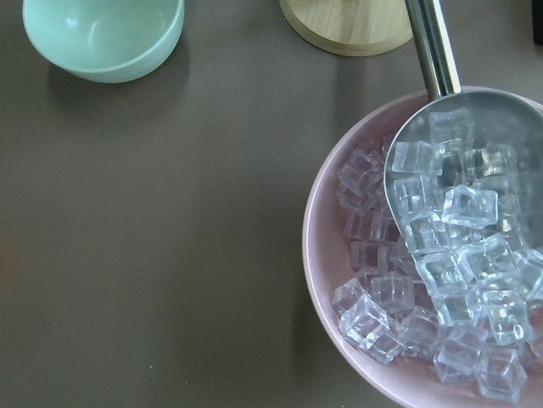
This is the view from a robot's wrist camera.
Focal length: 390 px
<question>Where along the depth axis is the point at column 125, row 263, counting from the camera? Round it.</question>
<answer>About 34 centimetres</answer>
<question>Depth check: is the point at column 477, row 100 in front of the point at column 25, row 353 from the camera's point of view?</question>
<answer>Yes</answer>
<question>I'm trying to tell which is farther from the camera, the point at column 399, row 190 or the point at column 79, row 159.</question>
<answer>The point at column 79, row 159</answer>
